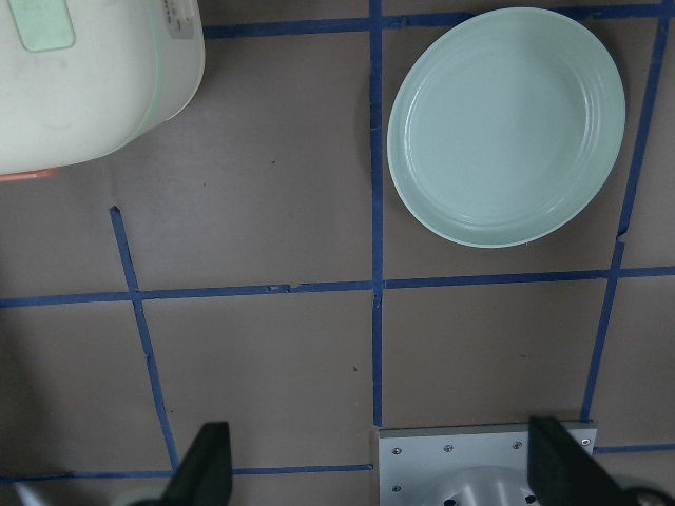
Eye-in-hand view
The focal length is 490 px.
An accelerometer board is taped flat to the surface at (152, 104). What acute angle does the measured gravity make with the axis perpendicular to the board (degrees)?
88°
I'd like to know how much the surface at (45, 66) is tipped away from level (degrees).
3°
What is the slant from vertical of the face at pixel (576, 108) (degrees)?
80°
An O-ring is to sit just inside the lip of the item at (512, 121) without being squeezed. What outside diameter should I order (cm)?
19.0 cm
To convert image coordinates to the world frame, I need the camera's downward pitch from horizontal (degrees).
66°
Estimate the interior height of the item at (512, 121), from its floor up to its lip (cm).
1.5 cm
